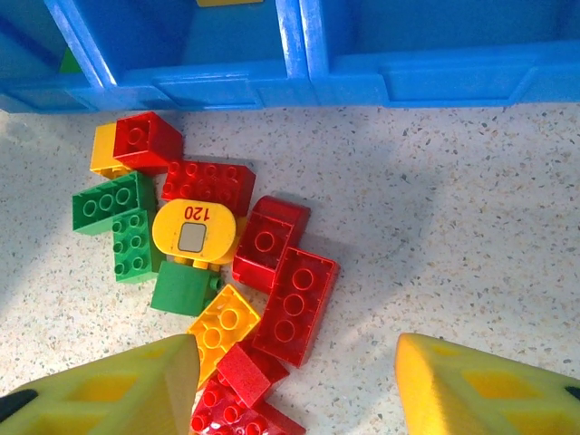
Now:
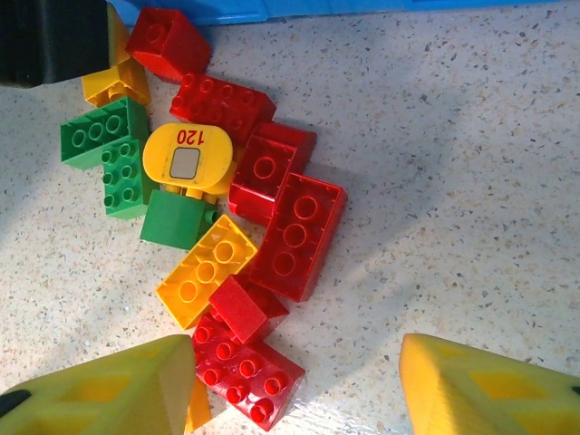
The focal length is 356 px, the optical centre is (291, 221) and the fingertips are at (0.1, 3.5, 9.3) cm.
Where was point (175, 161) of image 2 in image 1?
[183, 235]
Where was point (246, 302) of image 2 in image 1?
[250, 368]
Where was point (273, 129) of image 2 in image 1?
[271, 205]
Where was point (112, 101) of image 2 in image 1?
[120, 175]
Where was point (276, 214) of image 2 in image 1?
[277, 285]
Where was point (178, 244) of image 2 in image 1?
[186, 311]
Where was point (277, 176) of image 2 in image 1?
[276, 249]
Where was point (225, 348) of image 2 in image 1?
[231, 412]
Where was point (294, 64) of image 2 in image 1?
[288, 143]
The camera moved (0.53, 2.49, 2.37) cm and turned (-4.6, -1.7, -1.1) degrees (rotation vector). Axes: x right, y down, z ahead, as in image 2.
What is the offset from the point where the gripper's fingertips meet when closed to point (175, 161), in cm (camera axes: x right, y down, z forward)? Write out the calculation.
In image 1: (183, 235)
Lens distortion: small
With the camera's turn undone = (183, 235) rotated by (4.6, 1.7, 1.1) degrees = (194, 204)
Shift in y = 204 - 161 = 43 px
Pixels from centre = 204 - 221 = -17 px
Depth = (focal length · move down - pixels from centre · move ahead) / shift = (356 · 2.49 - (-17) · 2.37) / 43 = (886.44 - (-40.29)) / 43 = 926.73 / 43 = 21.6 cm
Right of the camera = (x - centre x) · depth / focal length = (175 - 291) · 21.6 / 356 = -7.0 cm
Down from the camera = (y - centre y) · depth / focal length = (161 - 221) · 21.6 / 356 = -3.6 cm
From the fingertips = (right, down, depth) - fingertips = (-7.0, -3.6, 21.6) - (0.1, 3.5, 9.3) = (-7.1, -7.1, 12.3) cm
Between the fingers? no
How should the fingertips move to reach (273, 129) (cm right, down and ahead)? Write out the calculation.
In image 1: (271, 205)
Lens distortion: small
With the camera's turn undone = (271, 205) rotated by (4.6, 1.7, 1.1) degrees = (282, 176)
Shift in y = 176 - 129 = 47 px
Pixels from centre = 176 - 221 = -45 px
Depth = (focal length · move down - pixels from centre · move ahead) / shift = (356 · 2.49 - (-45) · 2.37) / 47 = (886.44 - (-106.65)) / 47 = 993.09 / 47 = 21.1 cm
Right of the camera = (x - centre x) · depth / focal length = (273 - 291) · 21.1 / 356 = -1.1 cm
Down from the camera = (y - centre y) · depth / focal length = (129 - 221) · 21.1 / 356 = -5.5 cm
From the fingertips = (right, down, depth) - fingertips = (-1.1, -5.5, 21.1) - (0.1, 3.5, 9.3) = (-1.2, -9.0, 11.8) cm
Between the fingers? no
